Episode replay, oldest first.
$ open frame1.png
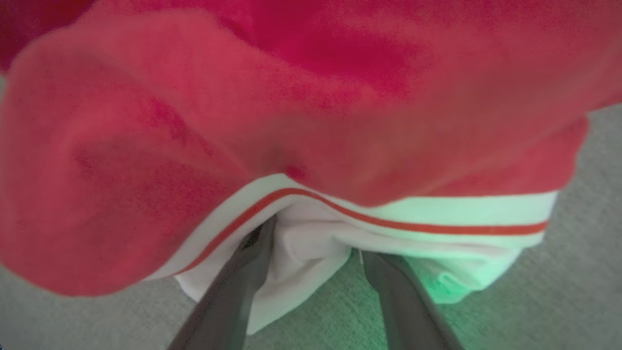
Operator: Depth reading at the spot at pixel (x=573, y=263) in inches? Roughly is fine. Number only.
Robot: 3
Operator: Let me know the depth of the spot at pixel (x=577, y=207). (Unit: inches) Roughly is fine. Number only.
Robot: 3
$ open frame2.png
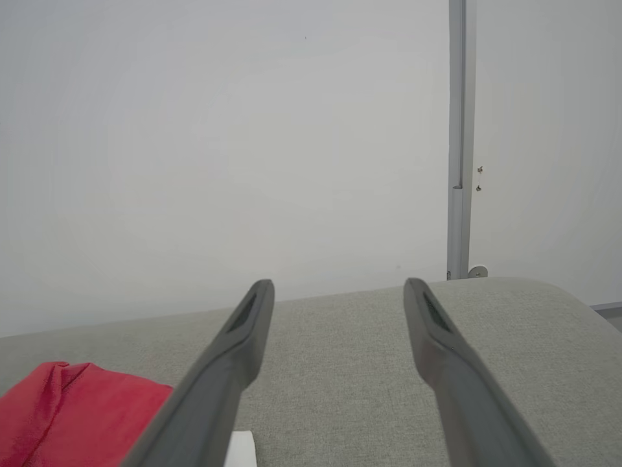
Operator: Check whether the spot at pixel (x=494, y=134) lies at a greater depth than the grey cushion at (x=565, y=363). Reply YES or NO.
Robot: YES
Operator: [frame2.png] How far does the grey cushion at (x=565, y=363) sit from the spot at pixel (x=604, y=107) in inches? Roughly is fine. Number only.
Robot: 22
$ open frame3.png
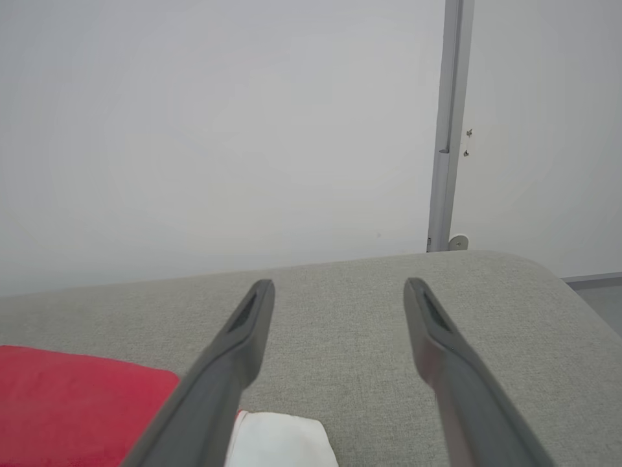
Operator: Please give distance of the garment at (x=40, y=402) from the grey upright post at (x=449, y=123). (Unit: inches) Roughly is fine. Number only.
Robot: 26
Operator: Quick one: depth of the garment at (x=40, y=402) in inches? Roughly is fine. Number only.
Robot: 11
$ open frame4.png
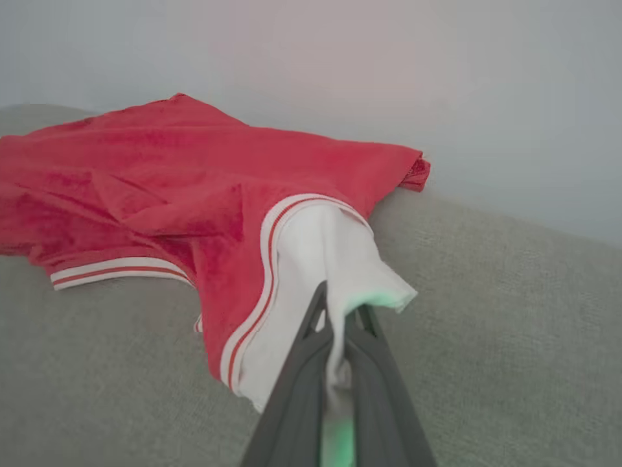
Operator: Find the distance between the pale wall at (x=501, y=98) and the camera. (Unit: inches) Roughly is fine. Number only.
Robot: 13
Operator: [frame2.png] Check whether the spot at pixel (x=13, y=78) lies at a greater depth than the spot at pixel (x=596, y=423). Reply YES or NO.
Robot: YES
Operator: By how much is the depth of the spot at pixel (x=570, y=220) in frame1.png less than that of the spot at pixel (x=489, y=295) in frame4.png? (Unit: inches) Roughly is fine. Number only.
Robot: 6
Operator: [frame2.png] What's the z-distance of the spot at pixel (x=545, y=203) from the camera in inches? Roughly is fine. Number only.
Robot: 26
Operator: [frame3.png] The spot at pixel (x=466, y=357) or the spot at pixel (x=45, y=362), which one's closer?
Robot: spot at pixel (x=466, y=357)
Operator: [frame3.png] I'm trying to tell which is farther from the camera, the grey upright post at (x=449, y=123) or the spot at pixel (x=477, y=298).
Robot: grey upright post at (x=449, y=123)
